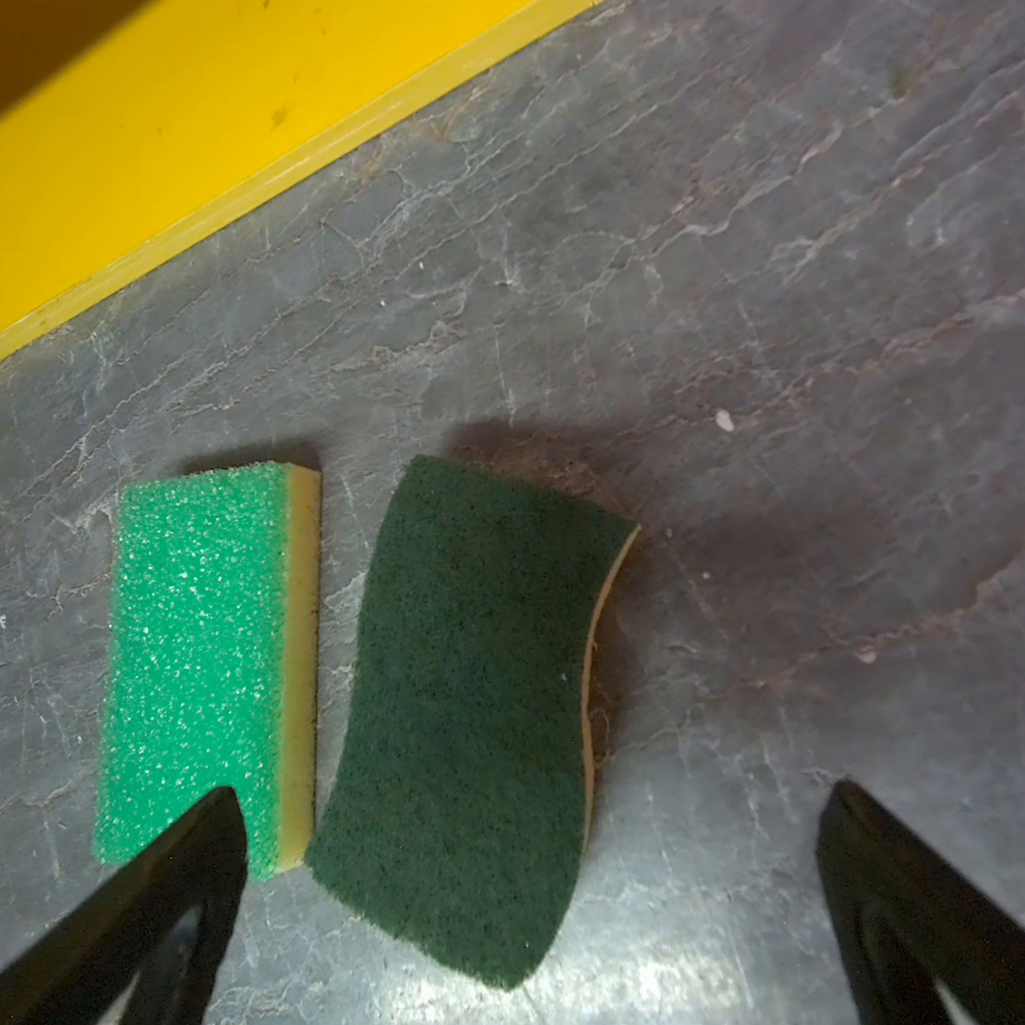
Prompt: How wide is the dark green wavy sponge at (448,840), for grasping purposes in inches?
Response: Approximately 2.5 inches

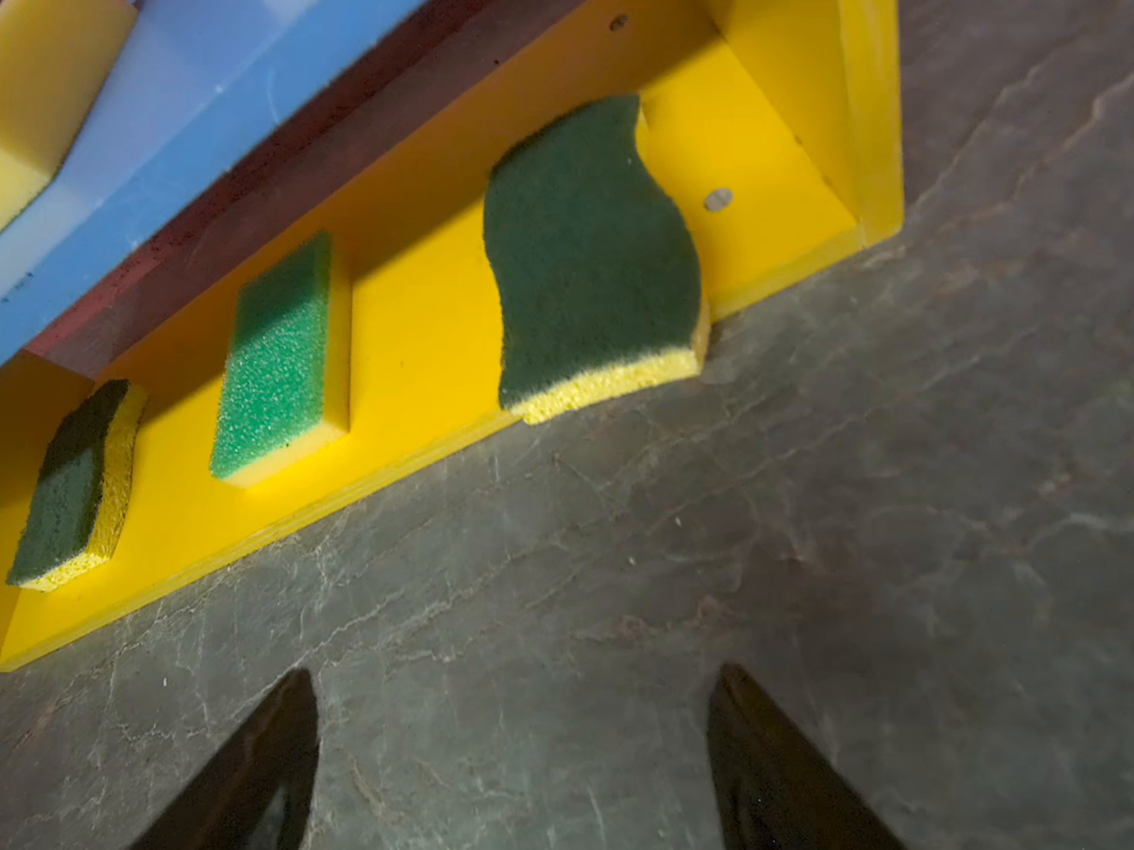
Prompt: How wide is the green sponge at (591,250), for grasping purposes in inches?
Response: Approximately 2.7 inches

